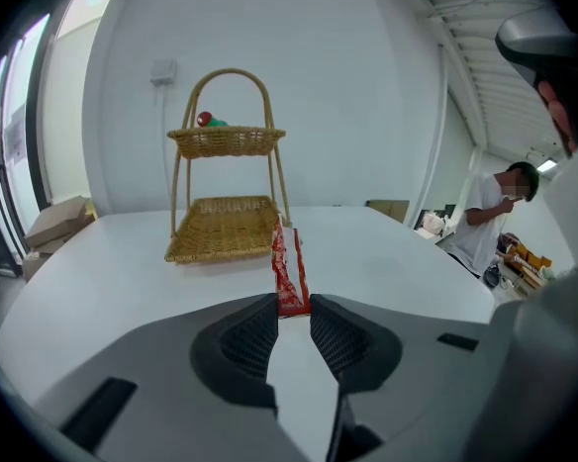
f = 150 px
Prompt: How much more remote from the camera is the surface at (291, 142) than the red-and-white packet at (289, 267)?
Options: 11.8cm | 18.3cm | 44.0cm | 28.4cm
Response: 44.0cm

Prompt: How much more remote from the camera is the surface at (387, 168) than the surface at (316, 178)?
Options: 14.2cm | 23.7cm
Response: 14.2cm

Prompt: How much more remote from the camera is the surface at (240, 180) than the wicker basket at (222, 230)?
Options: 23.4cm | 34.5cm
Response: 23.4cm

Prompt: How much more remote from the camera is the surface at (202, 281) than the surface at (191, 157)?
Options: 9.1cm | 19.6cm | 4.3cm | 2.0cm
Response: 4.3cm

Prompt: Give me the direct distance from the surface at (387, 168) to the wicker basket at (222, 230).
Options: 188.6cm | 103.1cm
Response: 103.1cm

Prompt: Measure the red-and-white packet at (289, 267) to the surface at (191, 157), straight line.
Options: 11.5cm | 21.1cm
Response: 21.1cm

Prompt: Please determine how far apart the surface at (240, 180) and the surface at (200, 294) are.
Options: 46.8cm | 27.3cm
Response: 46.8cm

